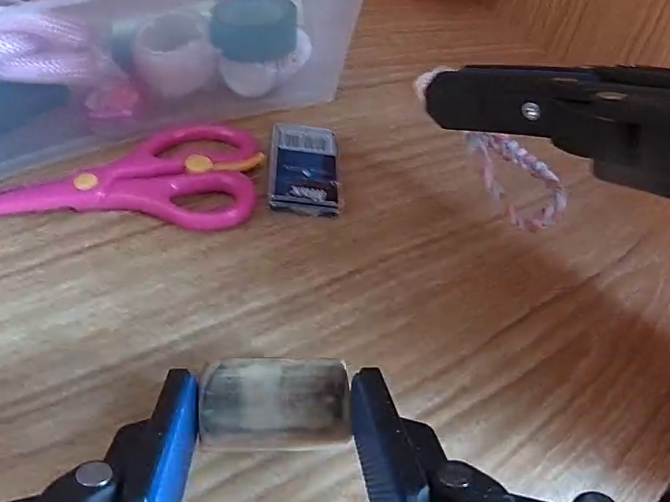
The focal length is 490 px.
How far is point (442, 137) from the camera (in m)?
0.234
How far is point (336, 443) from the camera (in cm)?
11.9
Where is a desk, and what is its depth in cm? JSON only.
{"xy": [39, 318], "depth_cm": 14.6}
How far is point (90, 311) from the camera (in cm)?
15.0
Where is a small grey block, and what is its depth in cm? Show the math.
Position in the image: (273, 404)
Edge pixels: (274, 358), (274, 450)
Apparent span = 450 - 358 = 92 px
Physical span ≈ 2.4 cm
Distance from the camera = focal length × physical span / apparent span = 490 × 2.4 / 92 = 12.8 cm
